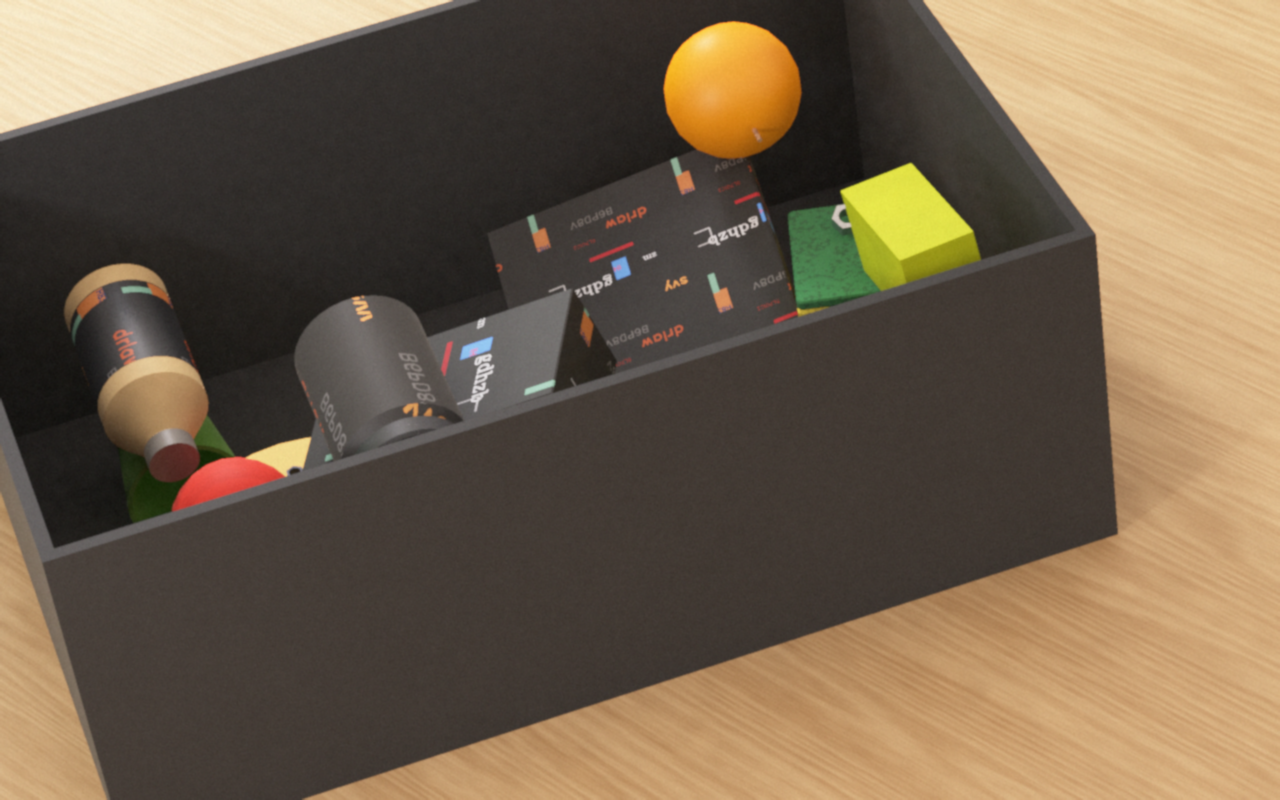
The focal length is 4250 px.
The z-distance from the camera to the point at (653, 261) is 2.55 metres.
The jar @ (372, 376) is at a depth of 2.34 metres.
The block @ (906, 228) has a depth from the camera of 2.39 metres.
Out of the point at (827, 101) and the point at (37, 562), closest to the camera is the point at (37, 562).
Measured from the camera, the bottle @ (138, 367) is 2.49 metres away.
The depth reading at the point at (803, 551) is 2.40 metres.
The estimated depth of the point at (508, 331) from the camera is 2.42 metres.
